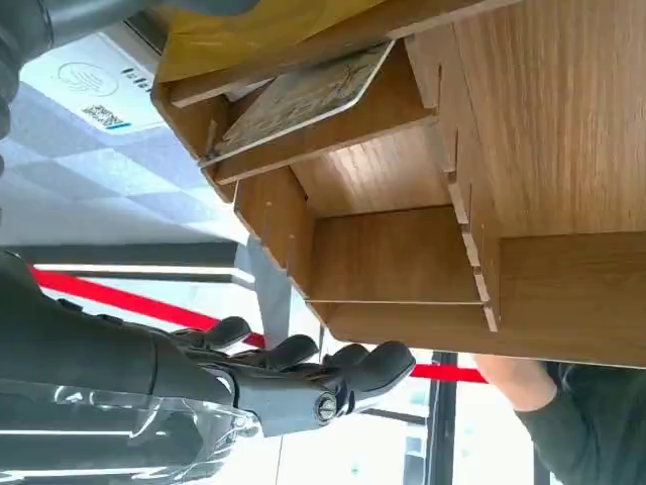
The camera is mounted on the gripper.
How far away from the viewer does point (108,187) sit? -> Depth: 249.9 cm.
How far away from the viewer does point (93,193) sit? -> Depth: 261.5 cm.
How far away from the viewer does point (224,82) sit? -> Depth: 15.1 cm.
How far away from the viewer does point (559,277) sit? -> Depth: 21.0 cm.
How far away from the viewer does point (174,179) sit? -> Depth: 230.7 cm.
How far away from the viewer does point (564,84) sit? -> Depth: 16.0 cm.
